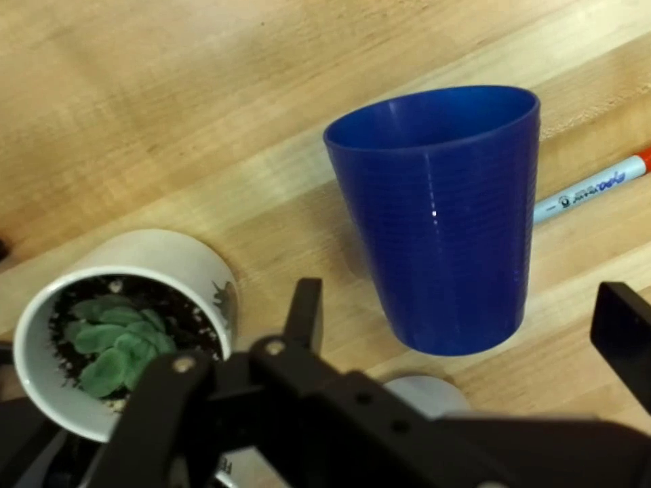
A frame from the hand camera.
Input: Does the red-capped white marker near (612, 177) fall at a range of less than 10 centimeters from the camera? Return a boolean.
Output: false
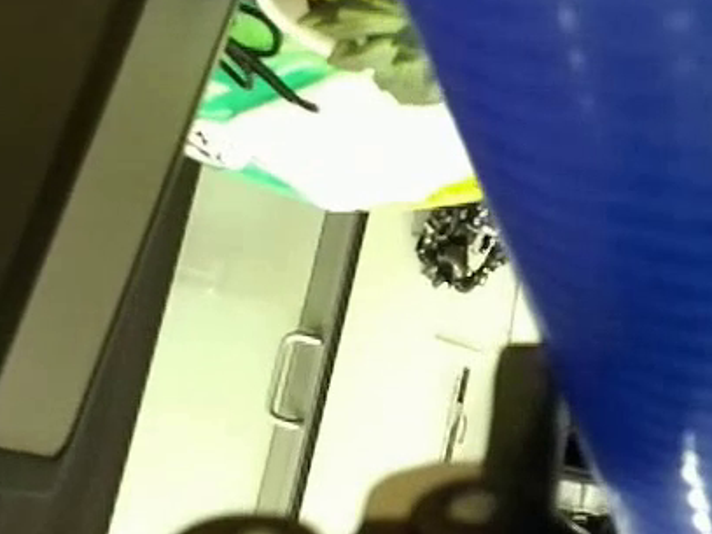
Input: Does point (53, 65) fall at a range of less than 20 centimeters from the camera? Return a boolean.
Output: false
